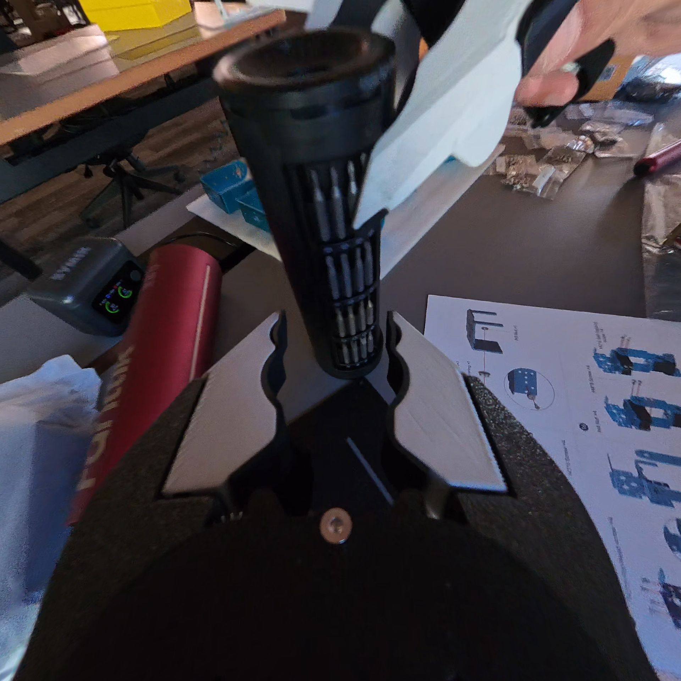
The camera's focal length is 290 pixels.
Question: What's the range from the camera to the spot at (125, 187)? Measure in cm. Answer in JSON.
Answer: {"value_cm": 157.9}

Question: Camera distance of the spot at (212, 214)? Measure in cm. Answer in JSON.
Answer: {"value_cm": 35.6}

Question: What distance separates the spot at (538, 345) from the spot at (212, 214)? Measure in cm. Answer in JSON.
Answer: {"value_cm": 37.7}

